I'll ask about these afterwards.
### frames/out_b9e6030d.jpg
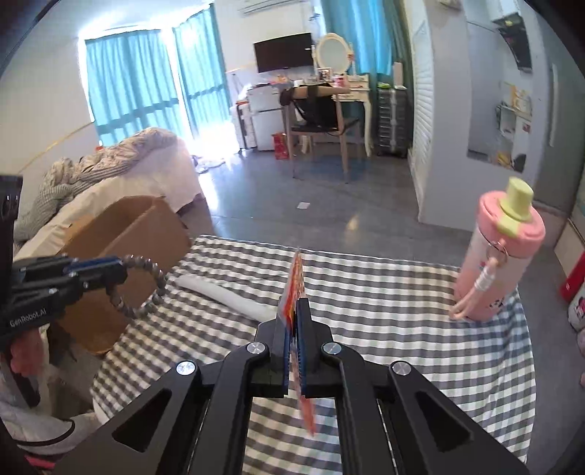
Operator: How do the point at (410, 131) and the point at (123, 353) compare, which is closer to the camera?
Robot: The point at (123, 353)
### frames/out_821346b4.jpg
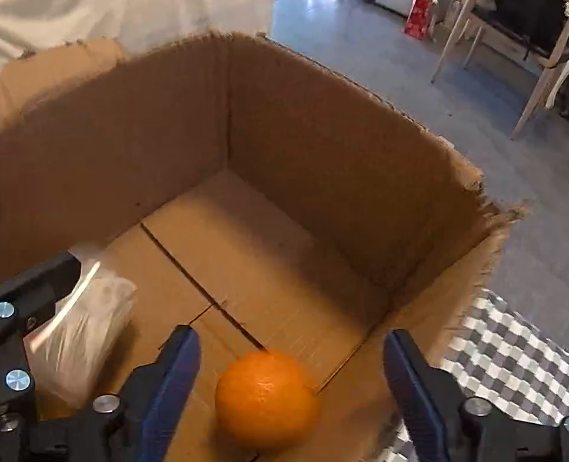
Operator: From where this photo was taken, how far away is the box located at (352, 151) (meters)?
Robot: 0.24 metres
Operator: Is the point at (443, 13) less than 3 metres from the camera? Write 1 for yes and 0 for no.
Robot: 1
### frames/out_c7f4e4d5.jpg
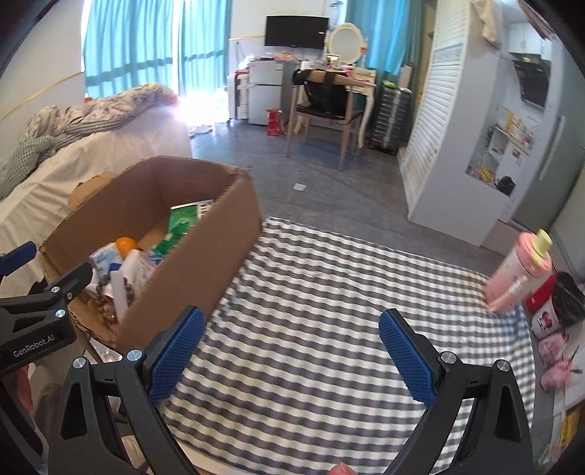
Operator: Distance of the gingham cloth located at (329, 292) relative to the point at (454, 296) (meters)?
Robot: 0.22 metres
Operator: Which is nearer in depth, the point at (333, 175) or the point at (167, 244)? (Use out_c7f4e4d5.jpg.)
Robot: The point at (167, 244)
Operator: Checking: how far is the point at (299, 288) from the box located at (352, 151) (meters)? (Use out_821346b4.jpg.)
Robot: 0.12 metres
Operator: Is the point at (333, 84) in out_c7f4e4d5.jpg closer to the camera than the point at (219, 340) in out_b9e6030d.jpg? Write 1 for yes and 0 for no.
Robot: 0
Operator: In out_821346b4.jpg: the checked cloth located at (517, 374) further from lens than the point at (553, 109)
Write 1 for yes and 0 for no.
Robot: 0
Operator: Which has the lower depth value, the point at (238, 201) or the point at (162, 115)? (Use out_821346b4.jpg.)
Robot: The point at (162, 115)
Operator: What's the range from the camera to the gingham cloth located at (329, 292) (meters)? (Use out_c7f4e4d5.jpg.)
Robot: 0.30 metres
